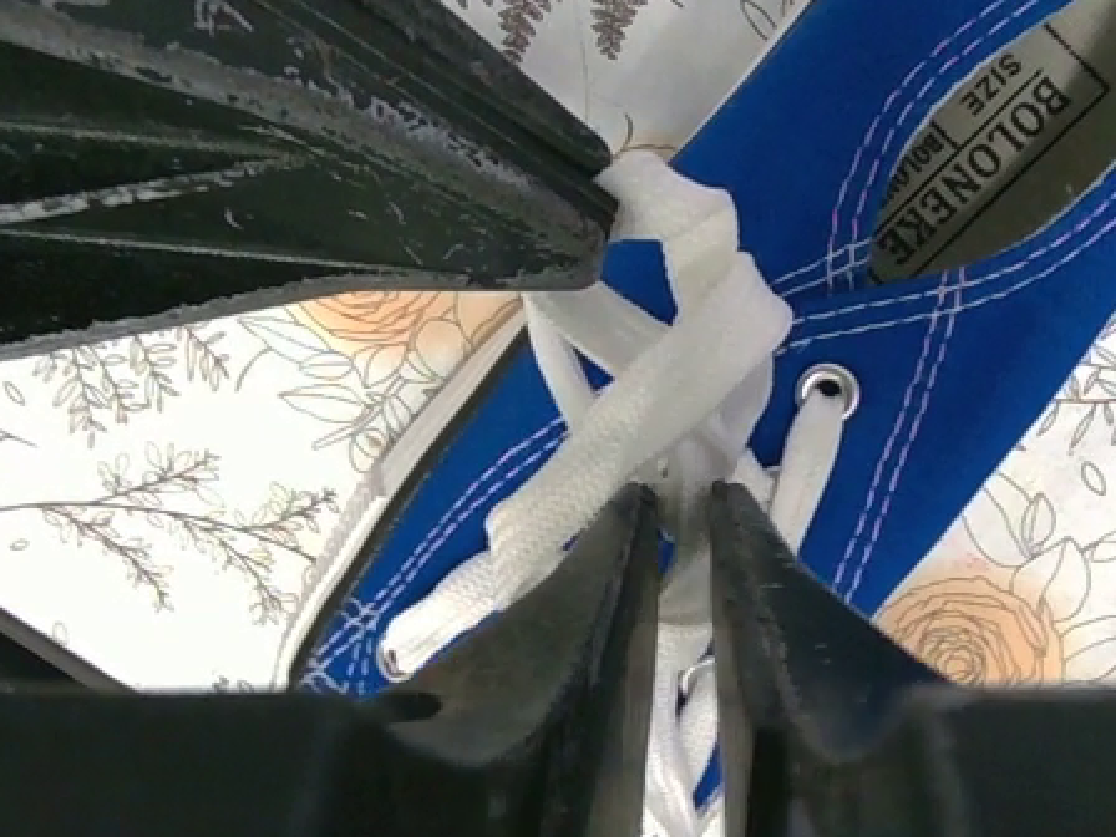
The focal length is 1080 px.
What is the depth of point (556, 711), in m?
0.073
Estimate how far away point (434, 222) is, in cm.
12.0
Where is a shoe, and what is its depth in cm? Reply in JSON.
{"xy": [945, 165], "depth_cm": 18.7}
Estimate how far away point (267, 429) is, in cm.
22.3
